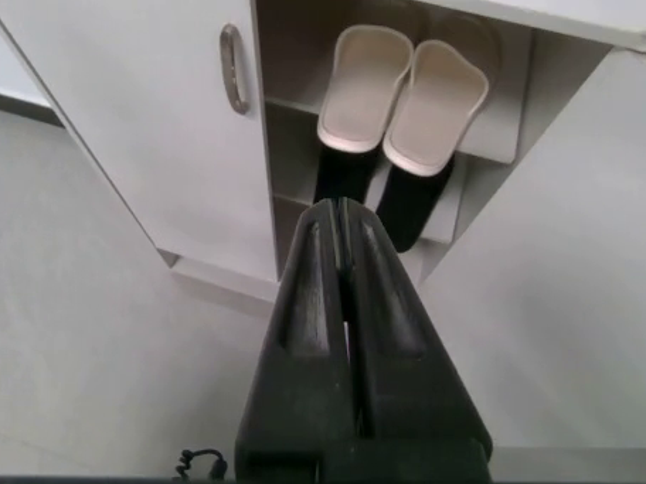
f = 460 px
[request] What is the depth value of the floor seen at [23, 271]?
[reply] 107.1 centimetres
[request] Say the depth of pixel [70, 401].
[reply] 98.1 centimetres
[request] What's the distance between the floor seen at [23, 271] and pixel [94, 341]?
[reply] 26.1 centimetres
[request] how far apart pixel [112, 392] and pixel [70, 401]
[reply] 9.3 centimetres
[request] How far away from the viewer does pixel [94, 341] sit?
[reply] 101.3 centimetres
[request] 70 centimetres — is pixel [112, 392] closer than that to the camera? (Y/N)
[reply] N
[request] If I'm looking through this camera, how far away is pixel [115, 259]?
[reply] 108.6 centimetres
